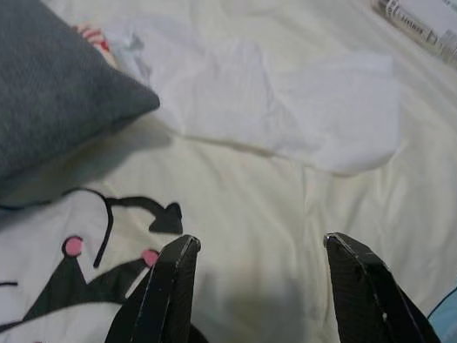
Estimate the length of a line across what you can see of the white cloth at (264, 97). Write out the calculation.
True size ~ 17.8 cm
Edge pixels: (132, 74), (397, 120)
Apparent size = sqrt((397 - 132)**2 + (120 - 74)**2) = 269 px
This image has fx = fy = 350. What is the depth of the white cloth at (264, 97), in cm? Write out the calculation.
Depth = focal length * true size / apparent size = 350 * 17.8 / 269 = 23.2 cm
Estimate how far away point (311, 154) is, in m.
0.22
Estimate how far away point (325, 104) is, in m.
0.23
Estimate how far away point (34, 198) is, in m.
0.18
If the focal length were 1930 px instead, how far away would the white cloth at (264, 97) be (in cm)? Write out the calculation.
Depth = focal length * true size / apparent size = 1930 * 17.8 / 269 = 127.7 cm
